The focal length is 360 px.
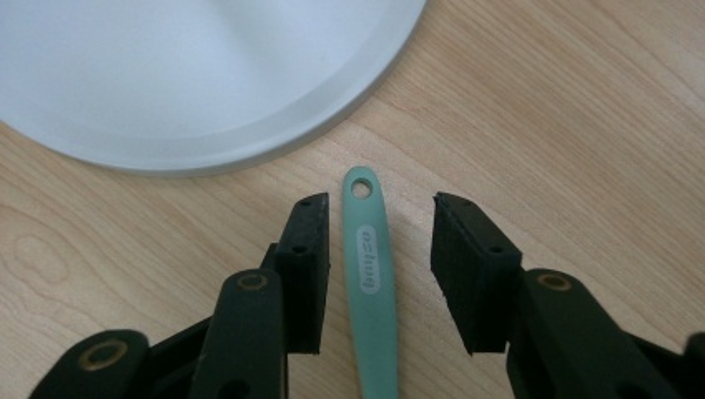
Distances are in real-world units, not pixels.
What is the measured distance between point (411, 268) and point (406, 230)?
0.048 feet

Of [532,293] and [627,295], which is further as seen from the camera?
[627,295]

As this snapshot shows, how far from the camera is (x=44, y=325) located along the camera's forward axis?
136mm

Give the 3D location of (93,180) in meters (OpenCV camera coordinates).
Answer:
(-0.102, -0.008, 0.142)

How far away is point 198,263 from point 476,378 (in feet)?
0.374

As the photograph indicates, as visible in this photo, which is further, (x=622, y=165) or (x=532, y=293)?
(x=622, y=165)

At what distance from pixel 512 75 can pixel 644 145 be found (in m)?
0.059

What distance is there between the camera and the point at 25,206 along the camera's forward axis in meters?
0.140

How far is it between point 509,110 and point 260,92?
0.324ft

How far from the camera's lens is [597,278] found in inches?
5.46

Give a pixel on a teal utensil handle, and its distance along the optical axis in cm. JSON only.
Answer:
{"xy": [371, 275], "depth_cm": 13.1}

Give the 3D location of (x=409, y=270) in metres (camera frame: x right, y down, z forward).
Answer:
(0.023, 0.027, 0.139)

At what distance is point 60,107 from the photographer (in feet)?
0.443

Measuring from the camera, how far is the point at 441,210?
93 millimetres

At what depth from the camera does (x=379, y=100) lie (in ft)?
0.477

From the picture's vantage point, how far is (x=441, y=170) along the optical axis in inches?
5.61

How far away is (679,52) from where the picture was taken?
14.8 centimetres
